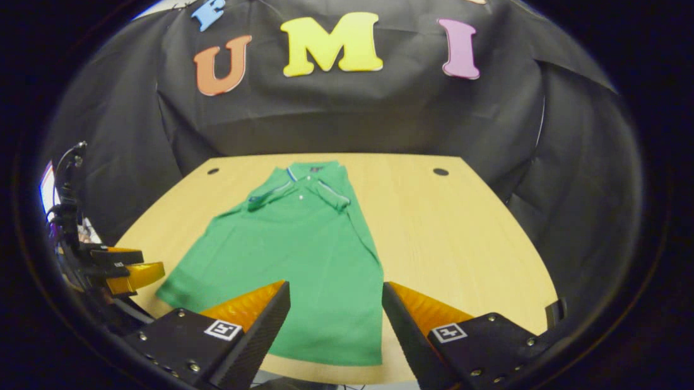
(1) Tell me how far into the scene the spot at pixel (383,199) sits, measured from the camera. Use inches. Leave out the unit.
Solution: 19.6
(2) Between the spot at pixel (173,249) and the spot at pixel (237,330), what's closest to the camera?
Solution: spot at pixel (237,330)
(3) please estimate depth for the spot at pixel (289,237)
Use inches. Leave out the unit.
Solution: 15.0
(4) From the camera, how far is the spot at pixel (395,133) (inches)? Leave out the unit.
Solution: 27.4
(5) Depth reading at the spot at pixel (260,85) (inches)? Leave out the unit.
Solution: 23.7
(6) Estimate, in the real 3D scene, the distance from the spot at pixel (289,237) to the spot at pixel (173,249). Use inches. Leave out the unit.
Solution: 11.5
(7) Give me the depth of the spot at pixel (392,103). Use inches. Leave out the unit.
Solution: 24.4
